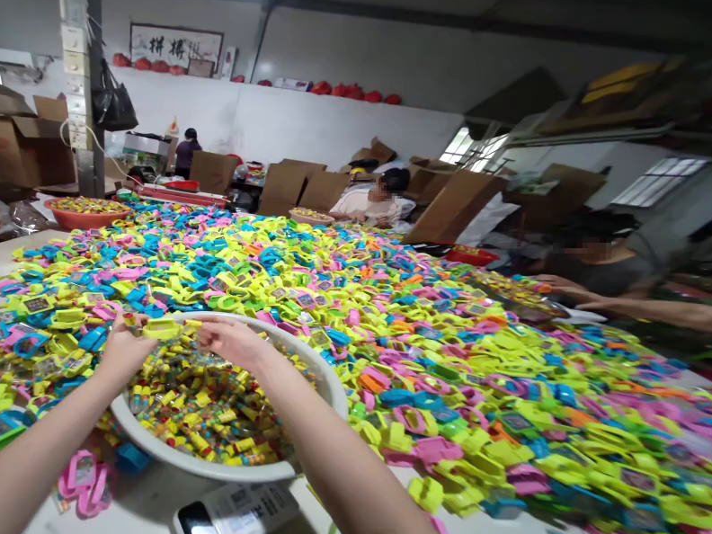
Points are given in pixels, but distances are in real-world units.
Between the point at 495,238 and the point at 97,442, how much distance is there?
536.3 cm

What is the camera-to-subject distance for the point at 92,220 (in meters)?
0.88

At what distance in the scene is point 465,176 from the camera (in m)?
2.06

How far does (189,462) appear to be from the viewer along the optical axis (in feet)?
0.74

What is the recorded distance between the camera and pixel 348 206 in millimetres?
2551

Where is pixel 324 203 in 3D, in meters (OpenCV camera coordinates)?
(-0.369, -0.955, 3.484)

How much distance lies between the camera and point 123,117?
99.4 cm

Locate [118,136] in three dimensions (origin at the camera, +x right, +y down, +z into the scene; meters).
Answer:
(-1.747, -1.433, 1.764)

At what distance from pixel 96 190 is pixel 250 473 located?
1.68 metres

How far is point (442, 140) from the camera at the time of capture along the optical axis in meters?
7.27

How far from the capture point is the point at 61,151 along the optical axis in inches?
51.98

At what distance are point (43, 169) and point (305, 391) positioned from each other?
2098mm

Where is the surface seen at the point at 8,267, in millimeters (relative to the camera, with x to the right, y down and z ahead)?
(-970, -20, 481)

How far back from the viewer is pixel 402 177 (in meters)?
2.50

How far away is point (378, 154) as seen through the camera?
16.417 feet
